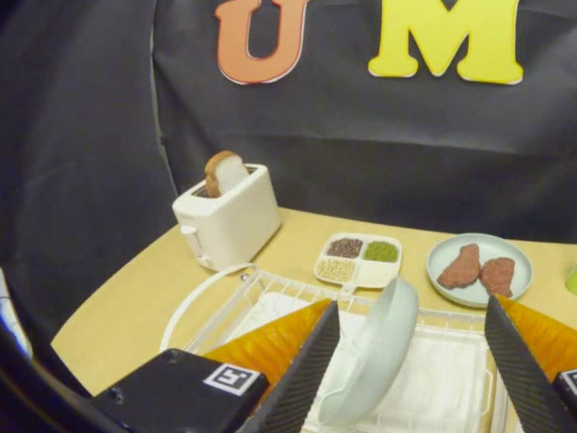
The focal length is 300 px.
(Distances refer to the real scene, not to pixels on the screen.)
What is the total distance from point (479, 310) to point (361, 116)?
0.514m

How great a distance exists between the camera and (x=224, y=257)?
57.4cm

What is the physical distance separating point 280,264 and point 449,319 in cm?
32.7

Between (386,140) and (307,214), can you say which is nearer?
(386,140)

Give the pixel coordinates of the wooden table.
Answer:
(116, 328)

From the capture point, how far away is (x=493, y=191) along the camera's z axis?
1.855 feet

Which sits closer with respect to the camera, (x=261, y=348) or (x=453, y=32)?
(x=261, y=348)

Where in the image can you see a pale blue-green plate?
[373, 352]

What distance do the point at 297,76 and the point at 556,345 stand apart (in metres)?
0.728

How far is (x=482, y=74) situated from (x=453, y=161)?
23.2 cm

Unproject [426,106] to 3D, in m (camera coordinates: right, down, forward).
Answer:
(0.274, -0.264, 0.543)

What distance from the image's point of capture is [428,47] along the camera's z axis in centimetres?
47.1

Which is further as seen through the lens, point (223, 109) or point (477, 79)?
point (223, 109)

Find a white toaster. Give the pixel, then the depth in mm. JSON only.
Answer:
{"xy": [229, 220], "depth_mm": 558}

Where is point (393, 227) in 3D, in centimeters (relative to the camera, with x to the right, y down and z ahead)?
(22.9, 2.9, 63.6)

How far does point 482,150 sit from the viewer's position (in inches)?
20.85

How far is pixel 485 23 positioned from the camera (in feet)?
1.245

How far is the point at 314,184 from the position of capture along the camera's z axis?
2.601 ft

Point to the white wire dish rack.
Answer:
(455, 394)

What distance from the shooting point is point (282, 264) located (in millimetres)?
588

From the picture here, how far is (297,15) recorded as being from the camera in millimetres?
564
